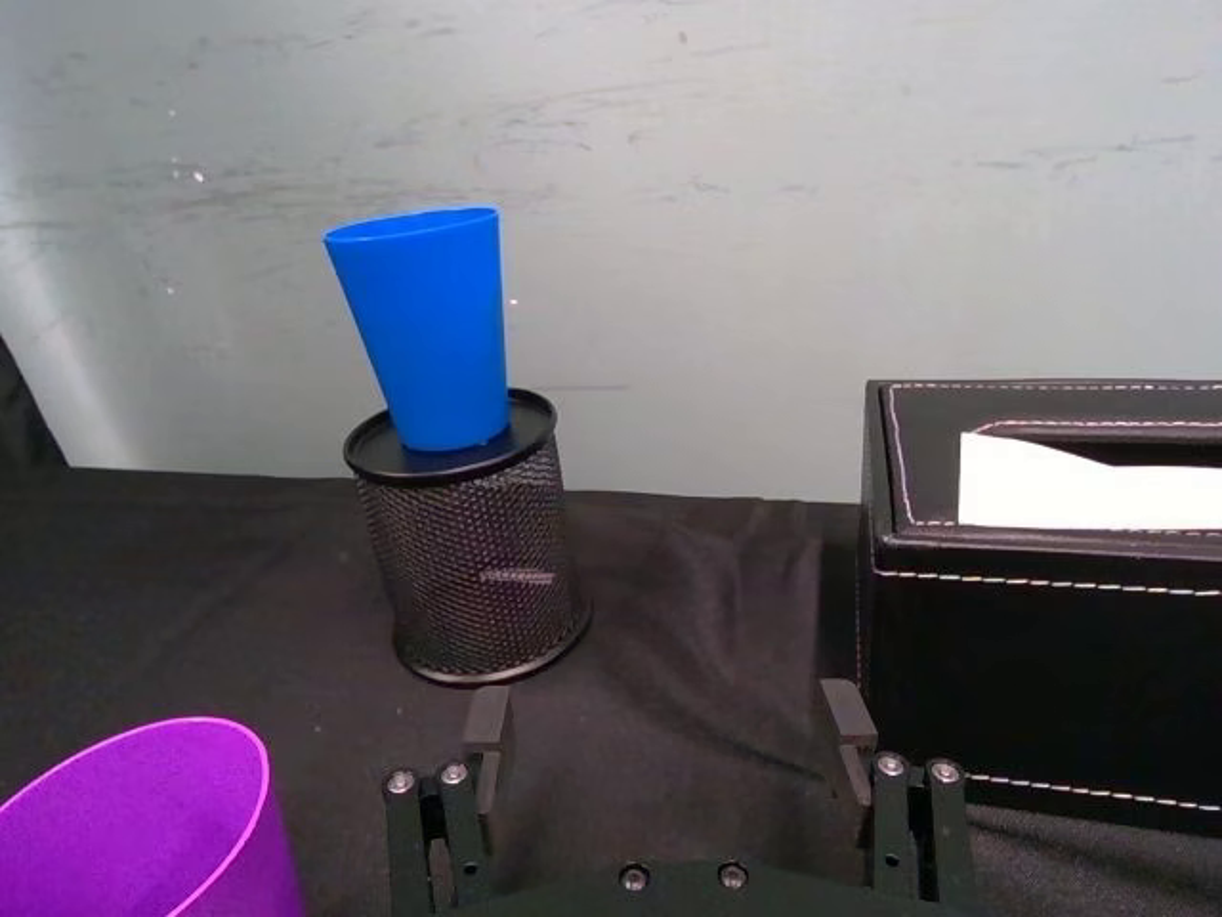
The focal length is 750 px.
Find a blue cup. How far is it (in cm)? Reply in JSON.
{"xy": [417, 276], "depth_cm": 24.7}
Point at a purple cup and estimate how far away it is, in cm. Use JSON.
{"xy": [155, 822], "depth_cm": 18.9}
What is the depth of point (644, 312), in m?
0.701
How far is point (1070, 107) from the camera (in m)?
0.550
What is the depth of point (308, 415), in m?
0.855
